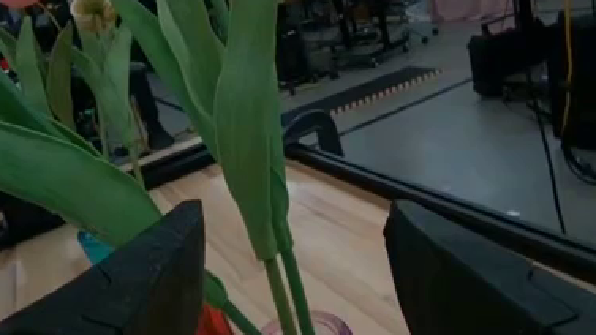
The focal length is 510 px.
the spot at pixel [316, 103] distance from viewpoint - 4.02 meters
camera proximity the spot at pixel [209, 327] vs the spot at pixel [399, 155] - the spot at pixel [209, 327]
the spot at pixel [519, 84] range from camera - 3.00 meters
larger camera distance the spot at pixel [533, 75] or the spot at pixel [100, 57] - the spot at pixel [533, 75]
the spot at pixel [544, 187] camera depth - 2.11 meters
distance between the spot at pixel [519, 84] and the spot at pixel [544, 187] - 1.09 meters
